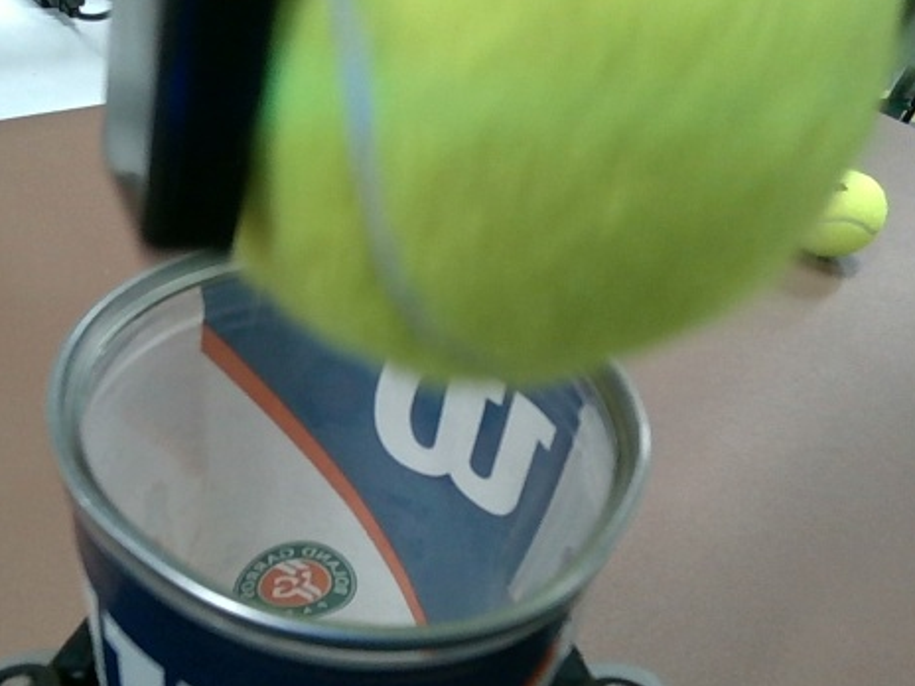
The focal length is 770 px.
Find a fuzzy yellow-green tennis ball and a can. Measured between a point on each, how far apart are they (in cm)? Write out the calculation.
Fuzzy yellow-green tennis ball: at (568, 95), depth ≈ 6.3 cm
Can: at (342, 552), depth ≈ 16.3 cm
Gap in the image plane ≈ 6.8 cm
Depth gap = 16.3 − 6.3 = 10.0 cm
Distance = √(gap in the image plane² + depth gap²) = √(6.8² + 10.0²) = 12.1 cm
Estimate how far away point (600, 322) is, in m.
0.074
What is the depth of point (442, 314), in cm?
7.3
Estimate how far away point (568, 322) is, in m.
0.074
